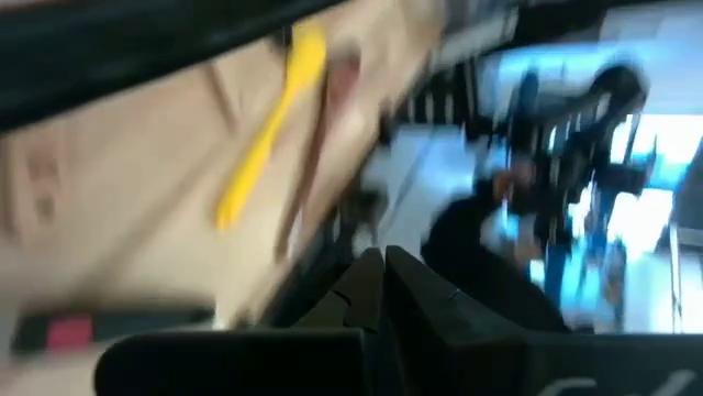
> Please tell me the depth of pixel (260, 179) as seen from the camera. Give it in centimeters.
30.0 centimeters
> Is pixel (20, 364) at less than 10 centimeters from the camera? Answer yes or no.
no
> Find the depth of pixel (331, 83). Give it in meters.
0.348 meters
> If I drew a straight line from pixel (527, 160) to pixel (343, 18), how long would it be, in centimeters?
51.2 centimeters
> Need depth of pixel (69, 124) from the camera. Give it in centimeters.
18.3 centimeters
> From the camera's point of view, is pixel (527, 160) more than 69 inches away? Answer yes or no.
no
